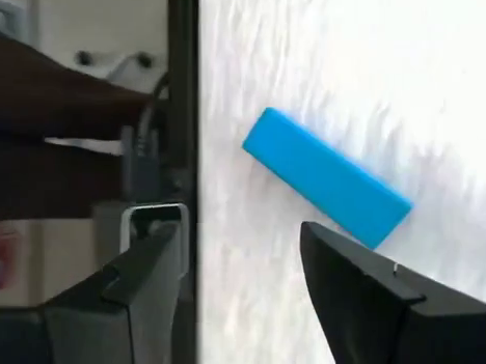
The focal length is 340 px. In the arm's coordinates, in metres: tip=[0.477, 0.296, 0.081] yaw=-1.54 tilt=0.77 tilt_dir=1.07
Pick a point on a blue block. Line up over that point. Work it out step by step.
Blue block: pixel (325, 191)
Going straight down, the gripper lands at: (323, 217)
Offset right in the image ≈ 0.006 m
Offset up in the image ≈ 0.013 m
Image right, in the arm's axes = (cos(yaw), sin(yaw)) = (cos(-1.54), sin(-1.54)) = (0.031, -1.000)
Image up, in the arm's axes = (-sin(yaw), cos(yaw)) = (1.000, 0.031)
Move = offset right · image right + offset up · image up = 0.006 · (0.031, -1.000) + 0.013 · (1.000, 0.031) = (0.013, -0.006) m
Target = tip + move = (0.477, 0.296) + (0.013, -0.006) = (0.490, 0.290) m
Length of the move = √(0.013² + (-0.006)²) = 0.014 m
Lined up before moving (within 0.02 m)? 0.014 < 0.02, so yes
